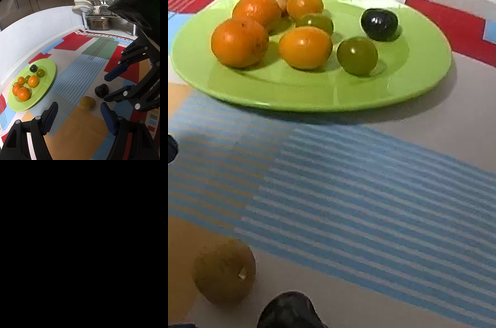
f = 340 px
For this image, determine the depth of the green plate near (413, 62).
[A] 0.248 meters
[B] 0.130 meters
[A] 0.248 meters
What's the camera depth reading for the yellow-brown fruit near (224, 271)?
[A] 0.122 meters
[B] 0.218 meters
[A] 0.122 meters
How far apart are the green plate near (413, 62) and the yellow-brown fruit near (224, 271) in real space, point to point?
[A] 0.093 meters
[B] 0.296 meters
[C] 0.137 meters
[D] 0.201 meters
[D] 0.201 meters
need distance the surface at (233, 15) to the surface at (451, 227)
[A] 0.115 meters
[B] 0.235 meters
[C] 0.483 meters
[D] 0.991 meters
[B] 0.235 meters
Give me the depth of the surface at (380, 284).
[A] 0.085 meters
[B] 0.050 meters
[C] 0.146 meters
[D] 0.029 meters
[C] 0.146 meters
I need to know: is the surface at (451, 227) over 0.22 meters from the camera?
[A] No
[B] Yes
[A] No
